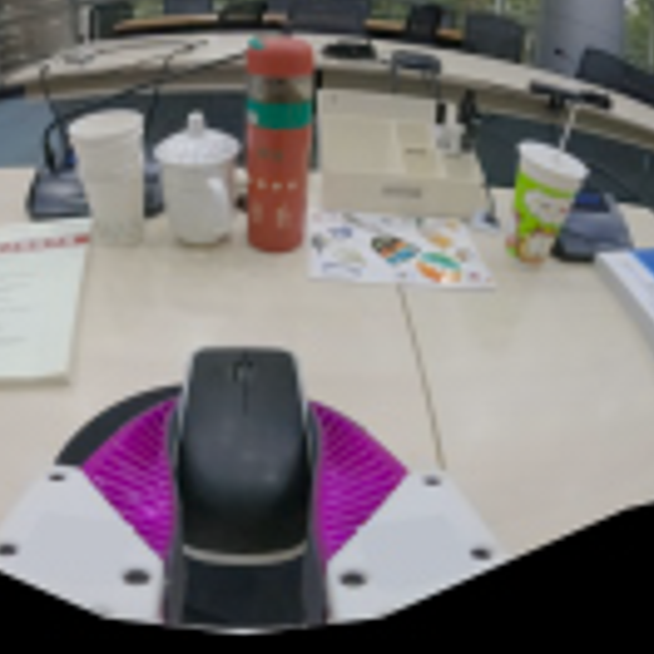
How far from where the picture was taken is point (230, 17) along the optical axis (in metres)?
1.952

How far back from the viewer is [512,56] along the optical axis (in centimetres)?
241.7

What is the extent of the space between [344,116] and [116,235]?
1.136 feet

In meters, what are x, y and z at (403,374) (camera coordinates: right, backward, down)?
(0.066, -0.363, 0.041)

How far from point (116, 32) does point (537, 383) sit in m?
3.569

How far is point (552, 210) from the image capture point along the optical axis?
429mm

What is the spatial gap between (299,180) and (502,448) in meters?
0.315

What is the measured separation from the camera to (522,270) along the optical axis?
1.618 feet

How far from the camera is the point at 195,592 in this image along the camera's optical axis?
21.2 centimetres

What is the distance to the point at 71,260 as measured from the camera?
40.2 cm

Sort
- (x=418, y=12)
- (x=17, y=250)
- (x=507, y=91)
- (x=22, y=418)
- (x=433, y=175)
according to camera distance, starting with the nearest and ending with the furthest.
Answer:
(x=22, y=418)
(x=17, y=250)
(x=433, y=175)
(x=507, y=91)
(x=418, y=12)

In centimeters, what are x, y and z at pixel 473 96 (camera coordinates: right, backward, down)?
(21.4, -50.7, -29.6)

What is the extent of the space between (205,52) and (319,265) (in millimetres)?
1432

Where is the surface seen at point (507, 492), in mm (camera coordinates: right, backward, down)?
(139, -286, 129)

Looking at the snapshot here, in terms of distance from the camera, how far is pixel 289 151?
390 mm

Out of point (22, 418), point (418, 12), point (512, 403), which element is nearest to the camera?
point (22, 418)

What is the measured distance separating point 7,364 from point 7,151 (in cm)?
293.3

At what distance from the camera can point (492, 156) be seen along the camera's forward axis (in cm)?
236.9

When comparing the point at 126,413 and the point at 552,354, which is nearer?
the point at 126,413

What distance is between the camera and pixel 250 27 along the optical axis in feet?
6.819

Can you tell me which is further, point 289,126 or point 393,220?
point 393,220

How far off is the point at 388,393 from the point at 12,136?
344.3 centimetres

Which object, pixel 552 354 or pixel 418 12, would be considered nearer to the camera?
pixel 552 354
